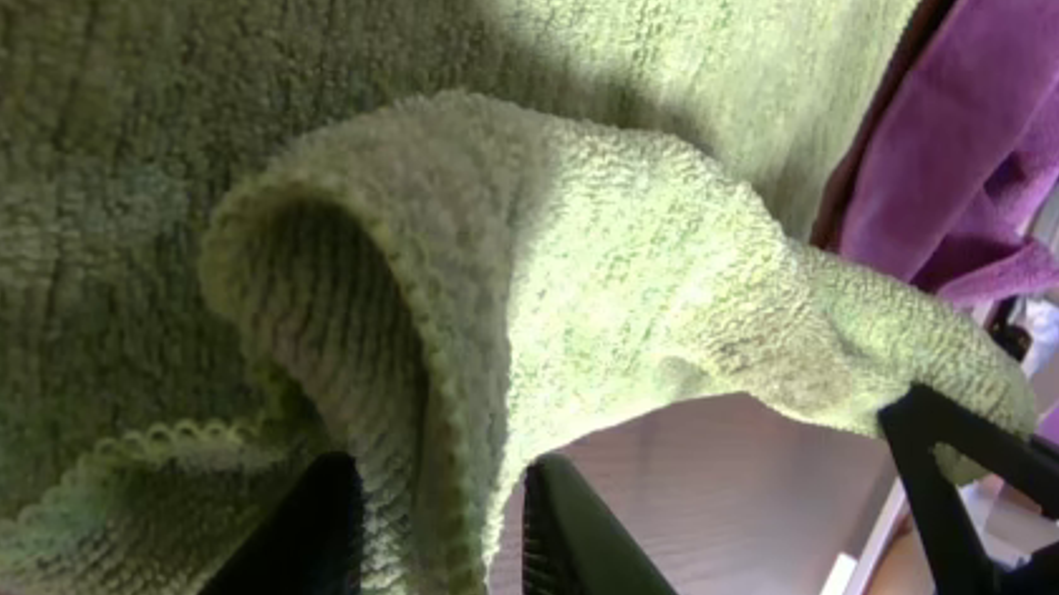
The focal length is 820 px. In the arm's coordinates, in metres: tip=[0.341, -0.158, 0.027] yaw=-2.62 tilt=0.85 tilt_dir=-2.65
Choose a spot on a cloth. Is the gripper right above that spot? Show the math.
Cloth: pixel (1024, 76)
Spot straight below the gripper: (392, 469)
Error right in the picture ≈ 0.340 m
Error up in the picture ≈ -0.028 m, after correcting for the viewing angle (in raw pixels, the point is above the landing spot)
Picture right, in the arm's axes = (cos(yaw), sin(yaw)) = (cos(-2.62), sin(-2.62)) = (-0.867, -0.498)
Picture up, in the arm's axes = (-sin(yaw), cos(yaw)) = (0.498, -0.867)
Move = error right · picture right + error up · picture up = 0.340 · (-0.867, -0.498) + (-0.028) · (0.498, -0.867) = (-0.309, -0.145) m
Goal = tip + move = (0.341, -0.158) + (-0.309, -0.145) = (0.032, -0.303) m
Distance to move = √((-0.309)² + (-0.145)²) = 0.341 m
Lined up (within 0.02 m)? 0.341 ≥ 0.02, so no
